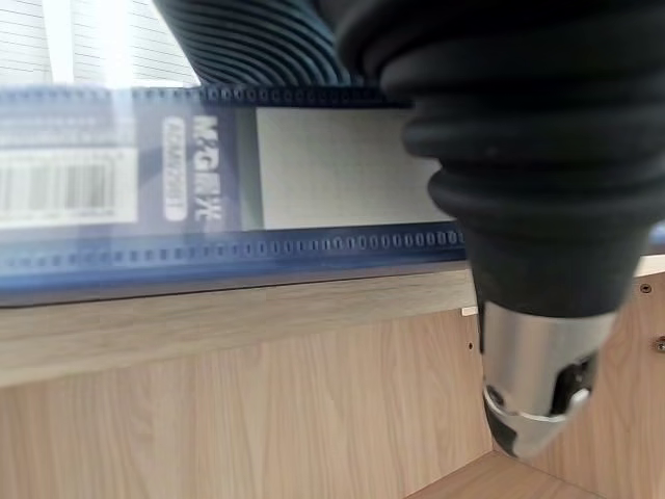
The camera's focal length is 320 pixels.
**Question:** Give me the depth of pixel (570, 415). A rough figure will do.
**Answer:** 6 centimeters.

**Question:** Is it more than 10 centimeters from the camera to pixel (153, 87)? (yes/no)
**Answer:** No.

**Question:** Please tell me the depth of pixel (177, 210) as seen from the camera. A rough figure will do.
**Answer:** 7 centimeters.

